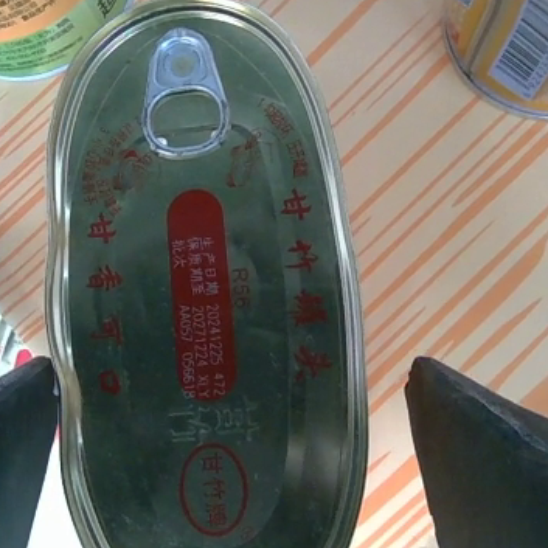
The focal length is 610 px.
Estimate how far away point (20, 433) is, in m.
0.121
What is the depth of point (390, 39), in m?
0.182
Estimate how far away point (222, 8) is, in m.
0.149
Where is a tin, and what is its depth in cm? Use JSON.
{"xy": [205, 314], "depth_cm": 14.1}
